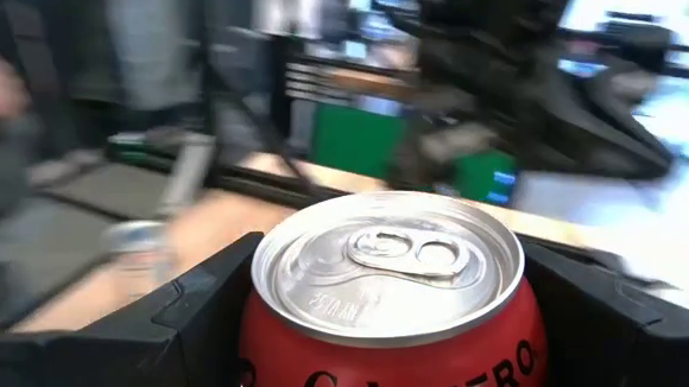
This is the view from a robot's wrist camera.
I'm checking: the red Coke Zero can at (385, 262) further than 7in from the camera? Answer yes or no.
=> No
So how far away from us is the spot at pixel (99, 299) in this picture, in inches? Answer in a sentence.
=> Relative to the camera, the spot at pixel (99, 299) sits at a depth of 19.8in.
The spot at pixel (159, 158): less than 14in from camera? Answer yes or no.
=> No
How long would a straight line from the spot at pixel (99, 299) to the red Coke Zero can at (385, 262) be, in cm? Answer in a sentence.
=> Taking depth into account, the spot at pixel (99, 299) and the red Coke Zero can at (385, 262) are 54.9cm apart.
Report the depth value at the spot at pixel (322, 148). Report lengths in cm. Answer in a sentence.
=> The distance from the camera to the spot at pixel (322, 148) is 180.8cm.
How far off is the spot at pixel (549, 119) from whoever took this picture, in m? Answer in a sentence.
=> Relative to the camera, the spot at pixel (549, 119) sits at a depth of 0.205m.
